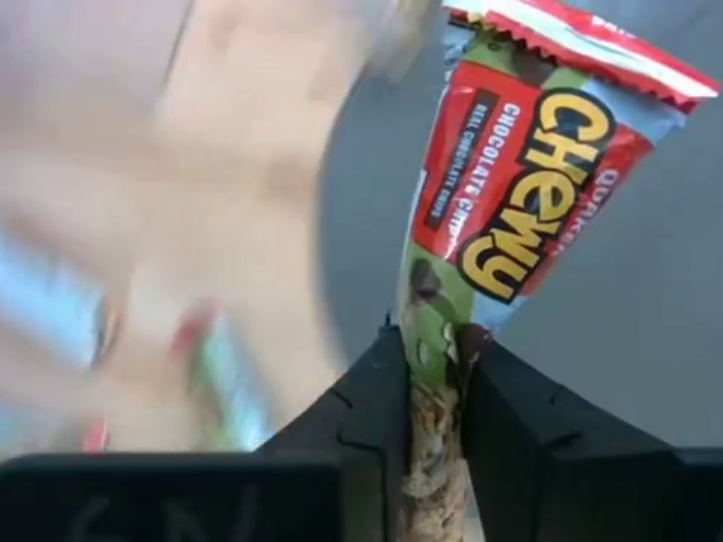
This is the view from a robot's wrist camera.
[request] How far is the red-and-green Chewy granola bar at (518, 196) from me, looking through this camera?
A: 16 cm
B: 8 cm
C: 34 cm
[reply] B
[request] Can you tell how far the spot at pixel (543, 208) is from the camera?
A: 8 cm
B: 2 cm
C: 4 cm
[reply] A
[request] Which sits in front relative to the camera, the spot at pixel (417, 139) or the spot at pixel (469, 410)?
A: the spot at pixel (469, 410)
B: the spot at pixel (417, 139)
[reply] A
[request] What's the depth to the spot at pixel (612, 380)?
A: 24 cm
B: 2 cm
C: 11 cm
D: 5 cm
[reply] A
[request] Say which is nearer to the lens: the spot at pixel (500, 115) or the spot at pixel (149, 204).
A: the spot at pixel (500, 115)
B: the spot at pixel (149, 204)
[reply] A
